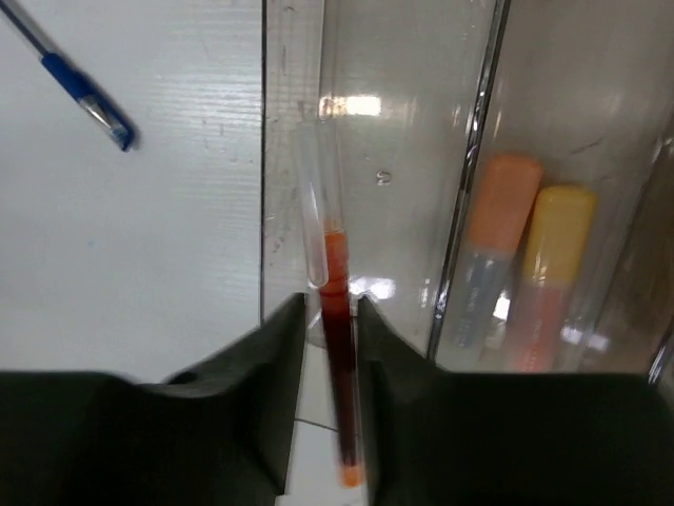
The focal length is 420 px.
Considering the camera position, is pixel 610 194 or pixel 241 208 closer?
pixel 610 194

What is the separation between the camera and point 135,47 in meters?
0.221

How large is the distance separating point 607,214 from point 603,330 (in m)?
0.061

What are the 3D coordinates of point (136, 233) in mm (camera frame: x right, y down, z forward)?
(-136, -11, 266)

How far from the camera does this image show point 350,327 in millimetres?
145

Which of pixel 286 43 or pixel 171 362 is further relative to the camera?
pixel 171 362

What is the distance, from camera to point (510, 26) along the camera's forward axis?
0.173 m

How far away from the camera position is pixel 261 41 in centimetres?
20.3

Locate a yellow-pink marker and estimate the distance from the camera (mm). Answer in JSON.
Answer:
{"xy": [550, 264], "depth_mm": 185}

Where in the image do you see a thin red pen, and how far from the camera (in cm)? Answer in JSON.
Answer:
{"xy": [337, 316], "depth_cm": 14.4}

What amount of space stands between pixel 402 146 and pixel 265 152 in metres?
0.074

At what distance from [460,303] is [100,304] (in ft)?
0.827

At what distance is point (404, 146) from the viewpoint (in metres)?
0.202

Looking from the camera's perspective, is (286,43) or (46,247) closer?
(286,43)

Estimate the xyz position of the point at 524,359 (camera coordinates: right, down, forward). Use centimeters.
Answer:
(9.0, 5.6, 20.8)

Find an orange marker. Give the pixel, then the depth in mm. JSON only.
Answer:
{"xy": [495, 242], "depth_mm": 189}

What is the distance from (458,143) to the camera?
0.641 feet

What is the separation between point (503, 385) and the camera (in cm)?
3.4

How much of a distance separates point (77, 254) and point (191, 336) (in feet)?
0.324

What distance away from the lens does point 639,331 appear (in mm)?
202
